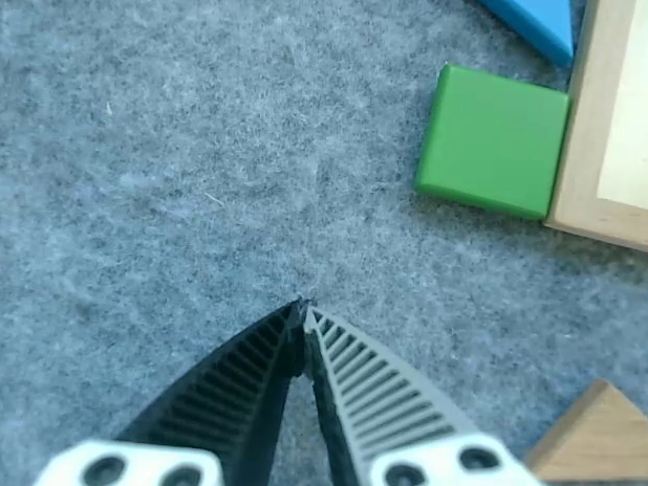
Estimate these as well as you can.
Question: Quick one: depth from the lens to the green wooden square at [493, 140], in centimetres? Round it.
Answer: Roughly 13 centimetres.

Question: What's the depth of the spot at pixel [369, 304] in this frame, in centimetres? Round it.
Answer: Roughly 13 centimetres from the viewpoint.

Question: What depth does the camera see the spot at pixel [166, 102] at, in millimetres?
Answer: It's roughly 137 millimetres from the lens.

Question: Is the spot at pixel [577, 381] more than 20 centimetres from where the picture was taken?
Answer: No.

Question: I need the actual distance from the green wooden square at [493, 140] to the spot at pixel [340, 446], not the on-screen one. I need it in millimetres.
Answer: That's roughly 86 millimetres.

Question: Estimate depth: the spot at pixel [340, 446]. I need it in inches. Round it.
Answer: The spot at pixel [340, 446] sits about 3 inches away.

